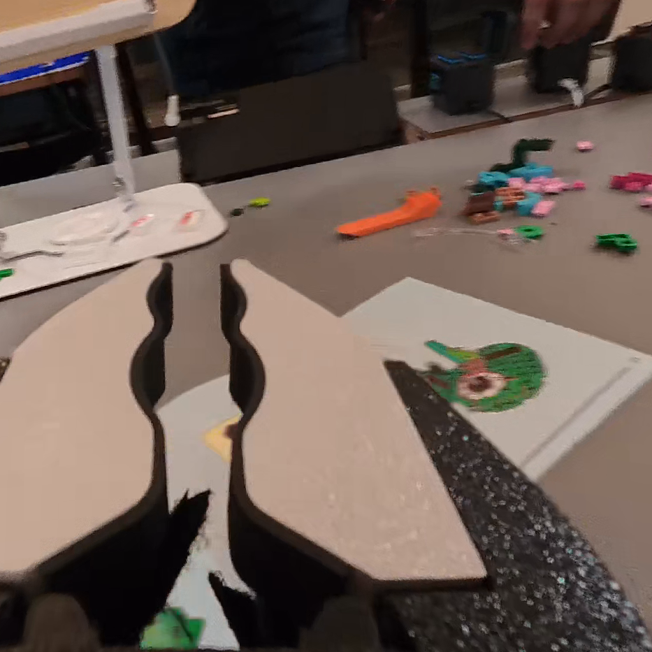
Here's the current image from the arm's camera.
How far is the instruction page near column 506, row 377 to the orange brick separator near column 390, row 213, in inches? 7.1
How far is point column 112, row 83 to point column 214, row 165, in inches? 7.6
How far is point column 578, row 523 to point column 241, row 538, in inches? 6.7
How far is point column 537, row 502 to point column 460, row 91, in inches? 24.5
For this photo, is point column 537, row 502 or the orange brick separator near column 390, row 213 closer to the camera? point column 537, row 502
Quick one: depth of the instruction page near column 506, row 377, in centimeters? 27.6
